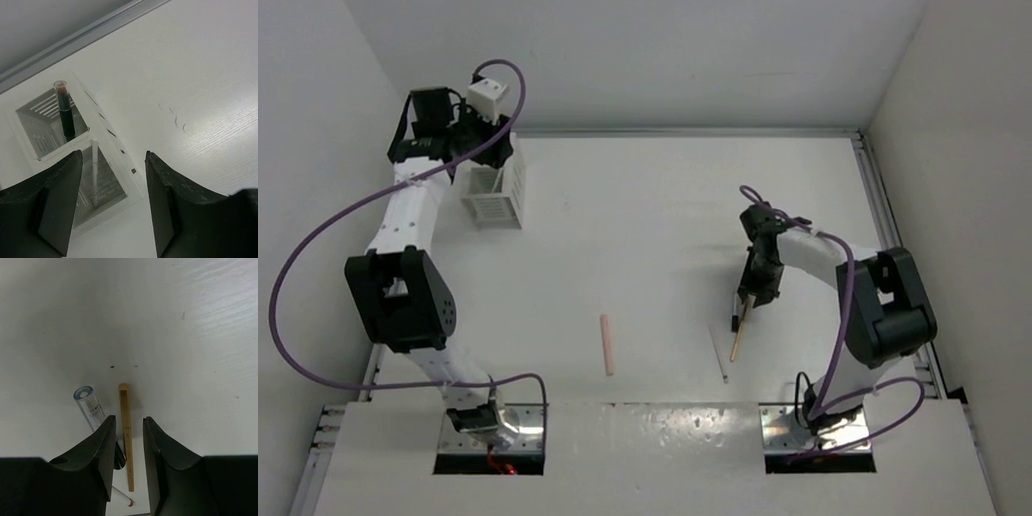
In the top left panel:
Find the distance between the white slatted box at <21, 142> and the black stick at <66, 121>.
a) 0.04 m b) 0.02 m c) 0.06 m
c
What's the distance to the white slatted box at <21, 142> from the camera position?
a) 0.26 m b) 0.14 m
a
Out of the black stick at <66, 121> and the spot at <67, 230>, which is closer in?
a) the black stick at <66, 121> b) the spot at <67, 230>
b
